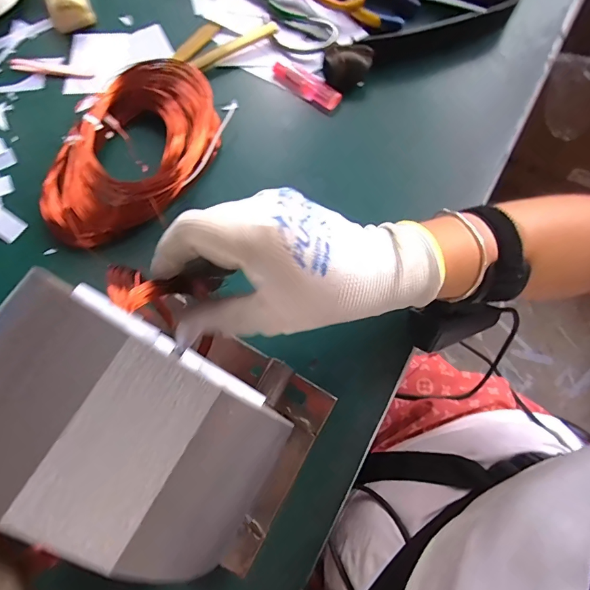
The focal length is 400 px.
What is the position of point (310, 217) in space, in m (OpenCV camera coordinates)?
(0.008, -0.040, 0.204)

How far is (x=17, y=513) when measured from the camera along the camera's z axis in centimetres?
12.7

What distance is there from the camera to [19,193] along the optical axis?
389 mm

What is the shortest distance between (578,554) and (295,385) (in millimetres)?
185

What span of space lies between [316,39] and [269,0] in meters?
0.07

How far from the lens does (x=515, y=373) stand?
3.558 ft

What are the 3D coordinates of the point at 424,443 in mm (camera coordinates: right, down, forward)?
(126, 145, 391)

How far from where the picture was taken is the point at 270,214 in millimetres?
193

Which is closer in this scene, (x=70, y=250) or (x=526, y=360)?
(x=70, y=250)

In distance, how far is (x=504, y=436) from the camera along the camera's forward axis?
390 millimetres

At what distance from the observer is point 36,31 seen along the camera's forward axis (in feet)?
1.49

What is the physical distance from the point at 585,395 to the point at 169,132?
44.84 inches

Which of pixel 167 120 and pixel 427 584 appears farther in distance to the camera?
pixel 167 120

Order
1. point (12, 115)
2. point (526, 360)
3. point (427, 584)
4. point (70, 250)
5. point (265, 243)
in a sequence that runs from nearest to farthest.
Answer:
1. point (265, 243)
2. point (427, 584)
3. point (70, 250)
4. point (12, 115)
5. point (526, 360)

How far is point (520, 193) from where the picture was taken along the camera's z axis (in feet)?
3.88

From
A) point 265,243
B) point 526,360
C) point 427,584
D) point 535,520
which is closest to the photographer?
point 265,243

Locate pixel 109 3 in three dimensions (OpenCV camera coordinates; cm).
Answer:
(-21.7, -34.1, 46.8)

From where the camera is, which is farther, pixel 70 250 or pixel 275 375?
pixel 70 250

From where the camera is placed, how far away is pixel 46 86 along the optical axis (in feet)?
1.41

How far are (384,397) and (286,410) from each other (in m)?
0.08

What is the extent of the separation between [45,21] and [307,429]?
0.53 meters

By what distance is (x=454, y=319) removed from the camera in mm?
298

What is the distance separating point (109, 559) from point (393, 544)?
279 millimetres
